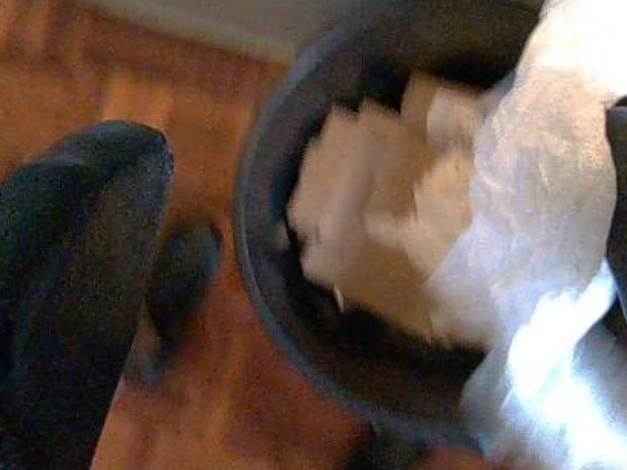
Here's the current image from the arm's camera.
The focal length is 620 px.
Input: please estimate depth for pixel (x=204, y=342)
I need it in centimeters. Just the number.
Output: 69.6
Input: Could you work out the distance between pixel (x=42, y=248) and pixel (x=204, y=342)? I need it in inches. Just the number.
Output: 25.4
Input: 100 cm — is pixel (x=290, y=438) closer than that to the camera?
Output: yes
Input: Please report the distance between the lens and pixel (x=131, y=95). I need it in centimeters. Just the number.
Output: 70.4
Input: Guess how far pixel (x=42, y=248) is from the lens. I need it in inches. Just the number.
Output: 2.6
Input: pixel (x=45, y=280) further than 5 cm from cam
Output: yes
